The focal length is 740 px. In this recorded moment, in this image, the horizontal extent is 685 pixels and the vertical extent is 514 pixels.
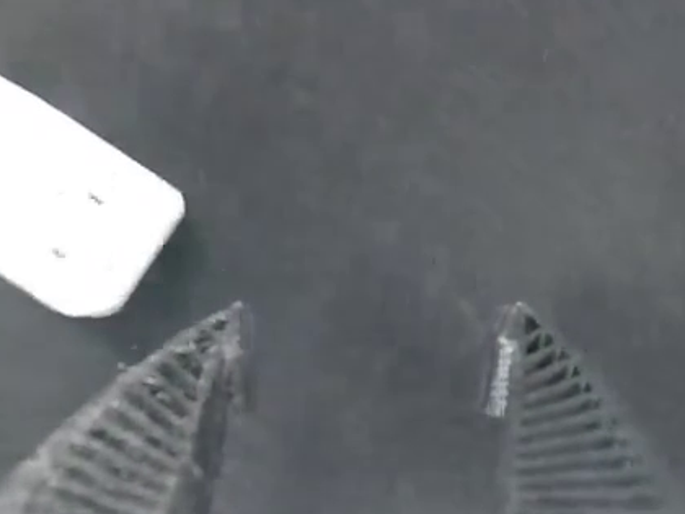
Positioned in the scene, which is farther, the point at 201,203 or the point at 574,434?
the point at 201,203

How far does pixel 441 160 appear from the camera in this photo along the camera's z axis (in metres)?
0.154

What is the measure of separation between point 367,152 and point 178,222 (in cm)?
4.2

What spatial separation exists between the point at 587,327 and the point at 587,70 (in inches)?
2.09

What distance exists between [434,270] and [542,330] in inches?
1.41

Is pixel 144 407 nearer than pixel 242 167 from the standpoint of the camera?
Yes

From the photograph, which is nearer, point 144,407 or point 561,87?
point 144,407

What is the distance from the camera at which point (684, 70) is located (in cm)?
15.6

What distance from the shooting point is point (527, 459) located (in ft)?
0.312

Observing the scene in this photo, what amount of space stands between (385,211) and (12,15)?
0.288ft

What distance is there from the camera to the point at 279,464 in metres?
0.153

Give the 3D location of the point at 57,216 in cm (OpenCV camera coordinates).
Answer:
(-5.2, -0.7, 13.2)

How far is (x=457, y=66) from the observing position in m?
0.154

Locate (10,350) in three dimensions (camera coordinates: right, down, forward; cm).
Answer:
(-6.9, 1.9, 15.1)

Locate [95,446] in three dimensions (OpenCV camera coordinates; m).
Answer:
(-0.031, 0.024, 0.094)

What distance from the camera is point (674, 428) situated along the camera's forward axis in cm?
15.6

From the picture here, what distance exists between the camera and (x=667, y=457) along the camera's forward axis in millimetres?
156

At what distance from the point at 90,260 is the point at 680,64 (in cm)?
12.5

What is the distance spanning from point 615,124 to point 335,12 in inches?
2.47

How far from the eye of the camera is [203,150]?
15.3cm

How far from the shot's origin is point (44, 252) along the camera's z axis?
0.433ft
